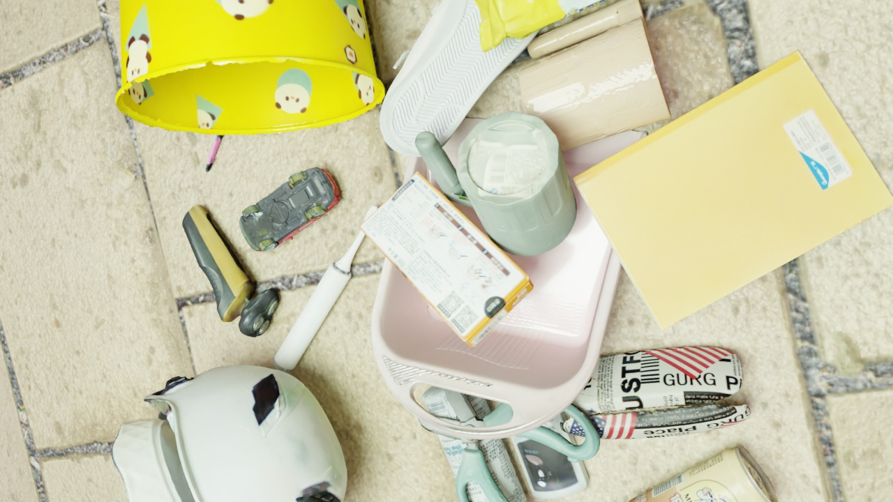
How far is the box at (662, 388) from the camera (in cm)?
57.0
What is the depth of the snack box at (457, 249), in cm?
55.7
